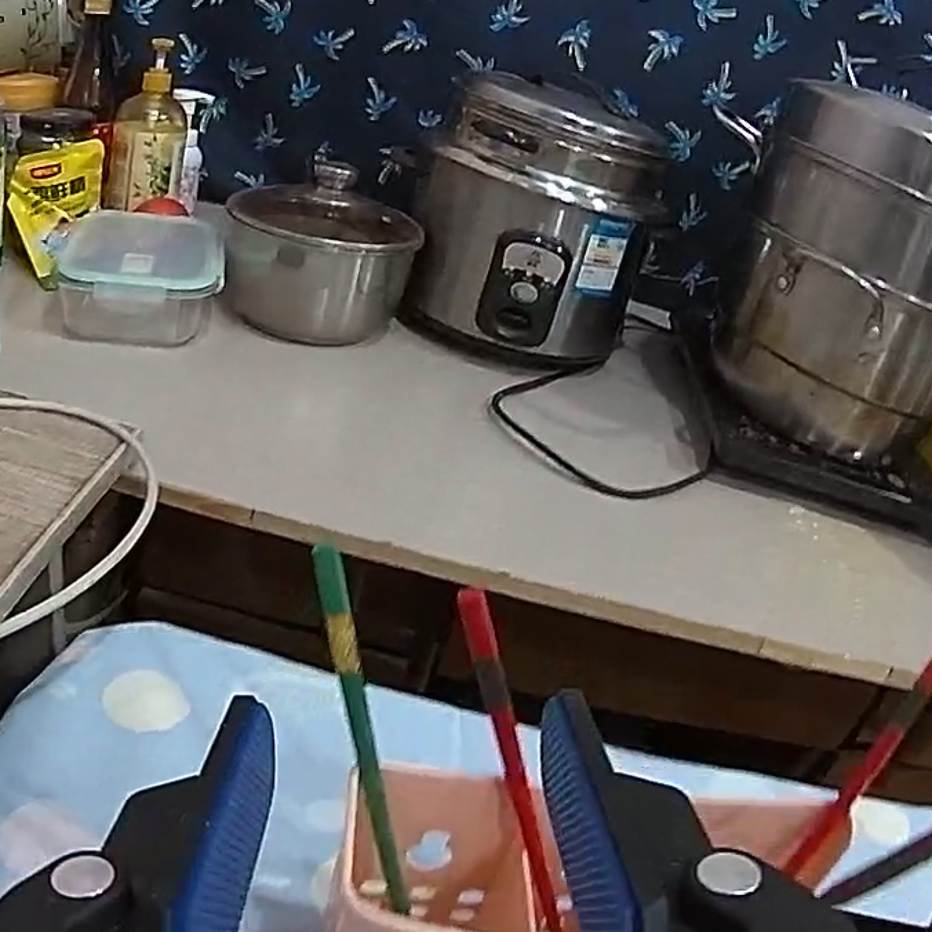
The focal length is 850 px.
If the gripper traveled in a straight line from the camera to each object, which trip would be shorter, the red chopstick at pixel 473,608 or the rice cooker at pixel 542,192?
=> the red chopstick
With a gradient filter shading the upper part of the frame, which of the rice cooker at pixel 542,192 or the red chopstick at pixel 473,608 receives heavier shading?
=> the rice cooker
